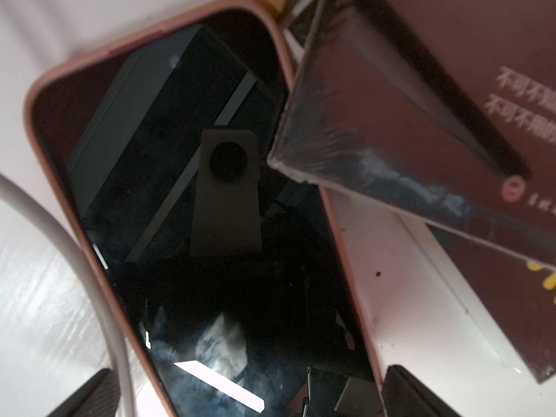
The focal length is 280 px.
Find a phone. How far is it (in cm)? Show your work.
Pixel: (208, 242)
Opposite edges: (112, 296), (327, 212)
Size in pixels = sqrt((327 - 112)**2 + (296 - 212)**2) = 231 px
Actual size ~ 7.5 cm
Distance = focal length * actual size / size in pixels = 280 * 7.5 / 231 = 9.1 cm
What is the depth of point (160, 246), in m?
0.089
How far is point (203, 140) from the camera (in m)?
0.085
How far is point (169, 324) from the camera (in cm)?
9.1
